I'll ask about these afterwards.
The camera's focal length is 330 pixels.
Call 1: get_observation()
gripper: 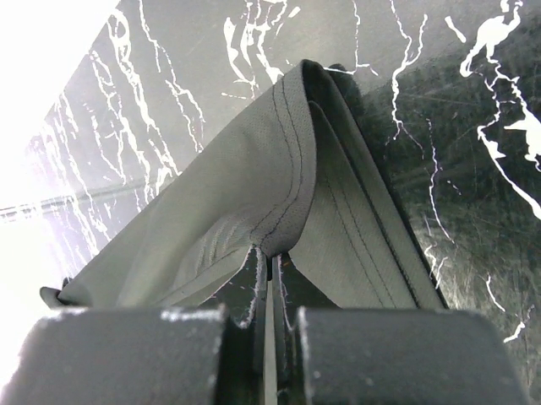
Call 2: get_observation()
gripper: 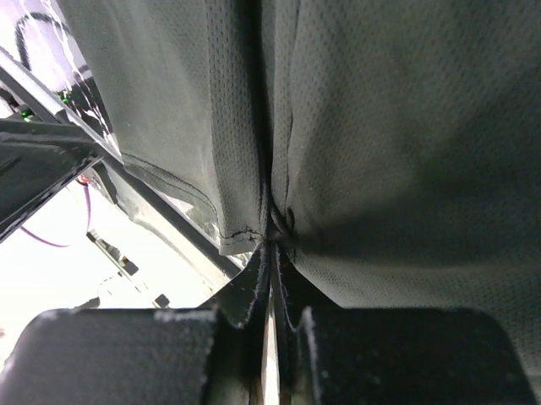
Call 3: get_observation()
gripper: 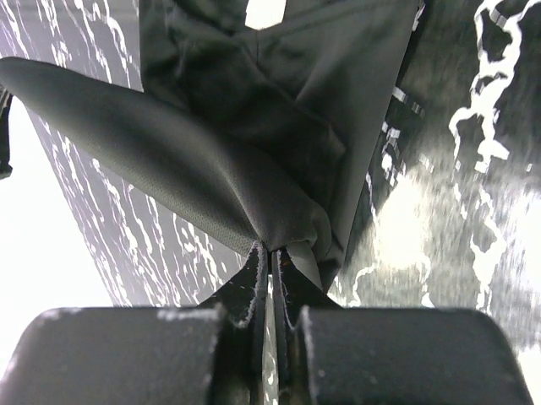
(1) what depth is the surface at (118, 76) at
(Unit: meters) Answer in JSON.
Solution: {"result_m": 0.363}
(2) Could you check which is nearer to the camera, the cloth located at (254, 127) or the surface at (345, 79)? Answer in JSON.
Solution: {"result": "surface at (345, 79)"}
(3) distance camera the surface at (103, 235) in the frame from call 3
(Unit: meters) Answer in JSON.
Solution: {"result_m": 0.605}
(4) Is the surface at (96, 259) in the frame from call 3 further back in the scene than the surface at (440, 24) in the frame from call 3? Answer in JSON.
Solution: {"result": true}
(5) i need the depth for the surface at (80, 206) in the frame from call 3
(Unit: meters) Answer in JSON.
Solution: {"result_m": 0.618}
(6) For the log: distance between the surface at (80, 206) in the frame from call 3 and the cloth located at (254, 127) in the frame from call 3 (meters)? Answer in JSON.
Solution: {"result_m": 0.508}
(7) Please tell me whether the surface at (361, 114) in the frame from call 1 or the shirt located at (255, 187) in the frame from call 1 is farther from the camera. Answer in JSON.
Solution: {"result": "shirt located at (255, 187) in the frame from call 1"}
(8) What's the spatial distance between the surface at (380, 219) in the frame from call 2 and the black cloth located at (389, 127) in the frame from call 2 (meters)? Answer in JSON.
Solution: {"result_m": 0.030}
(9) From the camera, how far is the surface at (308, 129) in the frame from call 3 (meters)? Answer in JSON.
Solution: {"result_m": 0.231}
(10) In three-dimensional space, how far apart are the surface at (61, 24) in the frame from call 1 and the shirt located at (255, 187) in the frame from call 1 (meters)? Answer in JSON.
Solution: {"result_m": 0.269}
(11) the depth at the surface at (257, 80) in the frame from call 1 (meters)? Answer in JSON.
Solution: {"result_m": 0.183}
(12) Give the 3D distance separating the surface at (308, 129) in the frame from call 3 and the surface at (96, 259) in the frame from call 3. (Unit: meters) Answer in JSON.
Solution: {"result_m": 0.630}
